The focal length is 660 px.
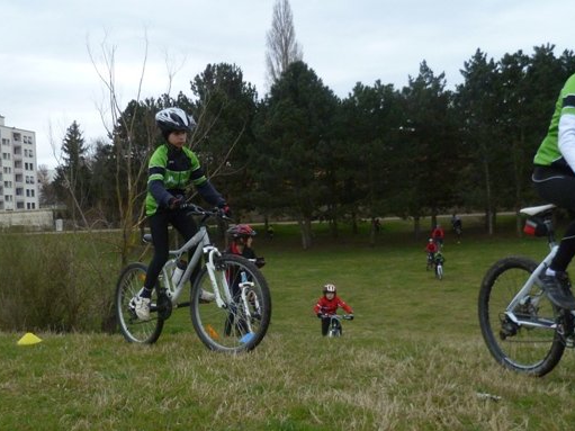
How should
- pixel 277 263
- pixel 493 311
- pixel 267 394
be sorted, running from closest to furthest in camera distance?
pixel 267 394, pixel 493 311, pixel 277 263

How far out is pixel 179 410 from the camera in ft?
12.5

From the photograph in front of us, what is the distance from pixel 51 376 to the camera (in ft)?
15.4

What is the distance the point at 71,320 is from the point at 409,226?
4782 centimetres

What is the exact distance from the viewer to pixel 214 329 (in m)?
5.94

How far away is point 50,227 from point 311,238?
36.2 meters

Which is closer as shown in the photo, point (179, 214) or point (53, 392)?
point (53, 392)

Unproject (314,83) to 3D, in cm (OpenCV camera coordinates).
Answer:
(215, -1050, 5239)

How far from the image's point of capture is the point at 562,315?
4.27 metres

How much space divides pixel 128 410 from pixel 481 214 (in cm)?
6138

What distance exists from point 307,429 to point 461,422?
0.82 m

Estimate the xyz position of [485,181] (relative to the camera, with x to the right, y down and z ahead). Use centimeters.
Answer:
(1510, -258, 5021)

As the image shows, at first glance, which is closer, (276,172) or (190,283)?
(190,283)

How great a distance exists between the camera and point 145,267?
22.4 ft

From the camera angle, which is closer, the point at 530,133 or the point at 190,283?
the point at 190,283

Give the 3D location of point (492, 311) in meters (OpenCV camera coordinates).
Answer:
(1.59, 0.74, 5.11)

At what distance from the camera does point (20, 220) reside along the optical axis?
824 inches

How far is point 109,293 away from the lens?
16793 millimetres

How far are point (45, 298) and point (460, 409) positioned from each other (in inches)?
585

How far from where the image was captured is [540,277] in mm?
4486

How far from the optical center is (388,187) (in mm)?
49936

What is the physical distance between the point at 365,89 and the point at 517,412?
48.7 meters

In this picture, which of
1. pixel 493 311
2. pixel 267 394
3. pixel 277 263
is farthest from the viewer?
pixel 277 263
